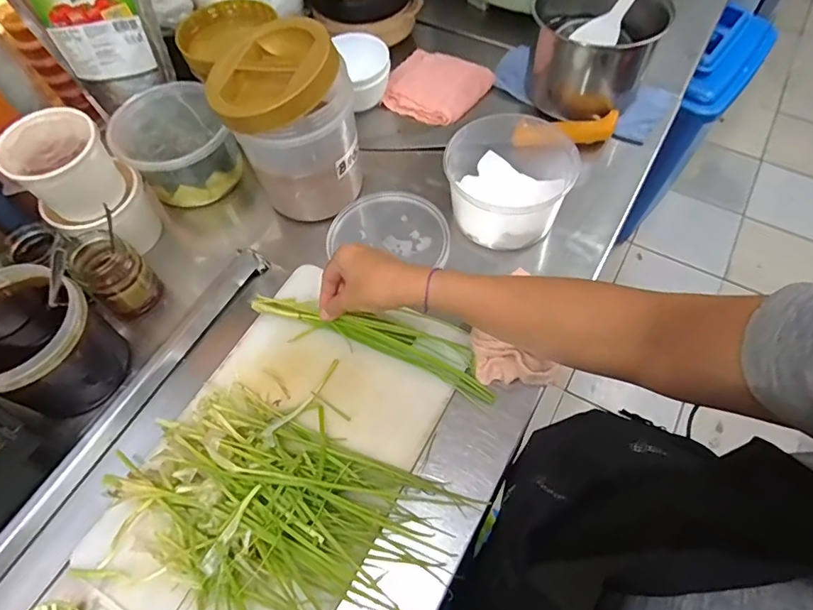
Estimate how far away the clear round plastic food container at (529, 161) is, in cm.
58.0
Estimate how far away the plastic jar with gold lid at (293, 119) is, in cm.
56.8
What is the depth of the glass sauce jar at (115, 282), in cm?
55.4
